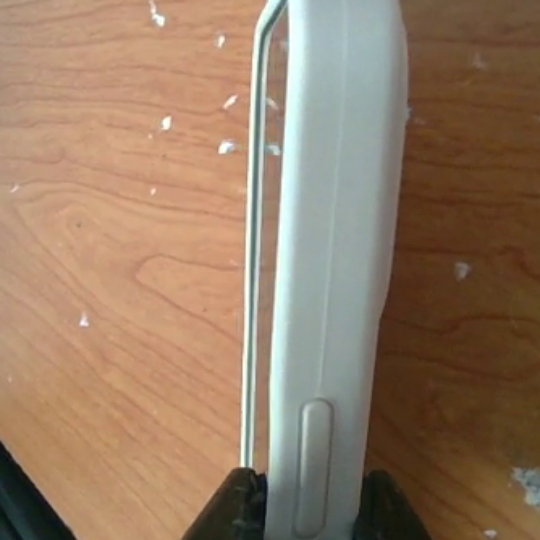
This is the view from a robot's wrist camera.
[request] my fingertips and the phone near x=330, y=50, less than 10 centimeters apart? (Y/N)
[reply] Y.
